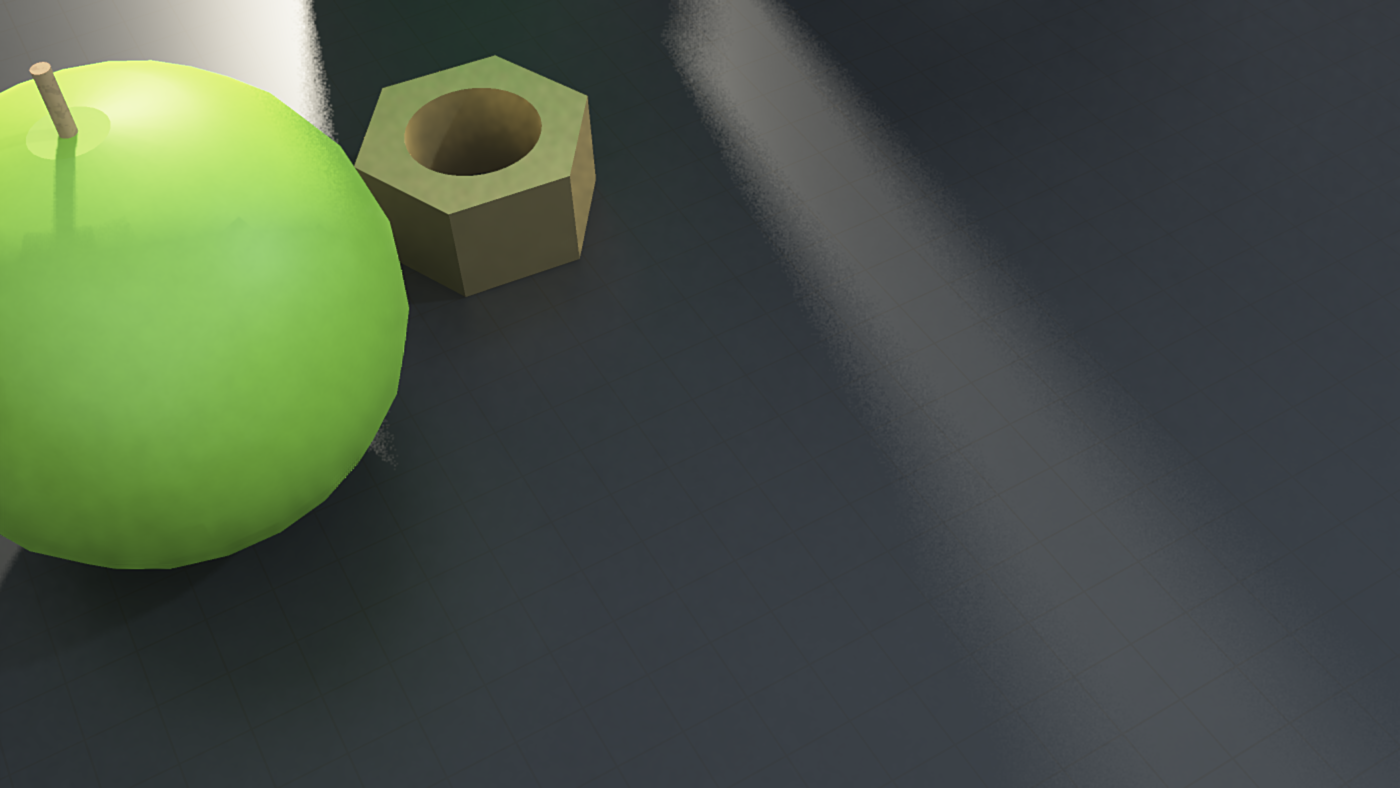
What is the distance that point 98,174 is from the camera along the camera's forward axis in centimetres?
18.7

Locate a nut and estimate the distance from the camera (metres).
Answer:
[473,139], 0.282 metres

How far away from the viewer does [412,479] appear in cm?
24.0

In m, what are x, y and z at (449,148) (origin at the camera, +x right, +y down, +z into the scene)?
(-0.048, -0.047, 0.281)

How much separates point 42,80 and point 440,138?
101 mm

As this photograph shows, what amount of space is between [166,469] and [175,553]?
0.064 feet

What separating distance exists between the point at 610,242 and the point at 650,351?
1.13 inches

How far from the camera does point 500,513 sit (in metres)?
0.235

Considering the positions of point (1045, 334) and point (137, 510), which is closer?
point (137, 510)

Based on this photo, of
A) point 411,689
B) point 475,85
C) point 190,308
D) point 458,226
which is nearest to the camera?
point 190,308

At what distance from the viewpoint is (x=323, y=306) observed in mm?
197

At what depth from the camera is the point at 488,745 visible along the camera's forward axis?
0.685 ft

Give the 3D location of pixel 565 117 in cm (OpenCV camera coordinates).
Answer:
(-2.4, -5.0, 26.7)

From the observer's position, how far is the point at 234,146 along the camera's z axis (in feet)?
0.642

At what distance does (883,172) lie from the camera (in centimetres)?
28.6

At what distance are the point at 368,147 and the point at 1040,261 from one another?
0.404ft

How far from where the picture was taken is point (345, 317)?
200 millimetres

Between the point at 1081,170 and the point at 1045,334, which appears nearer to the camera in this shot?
the point at 1045,334
